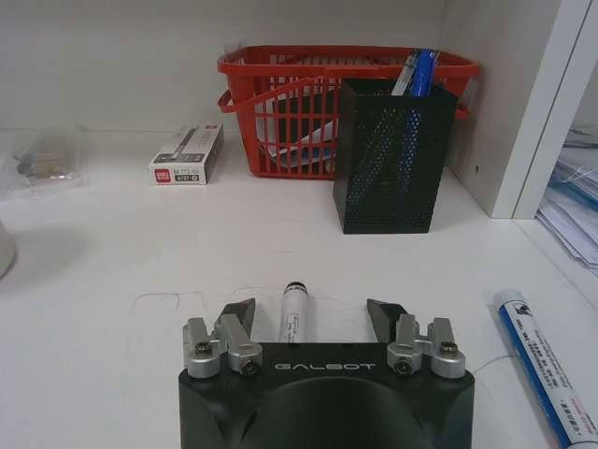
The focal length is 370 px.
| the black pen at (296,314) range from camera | 0.207 metres |
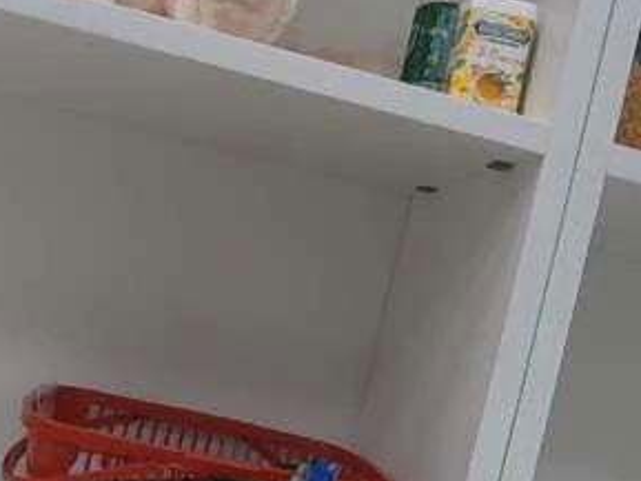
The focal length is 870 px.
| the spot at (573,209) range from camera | 0.502 metres |
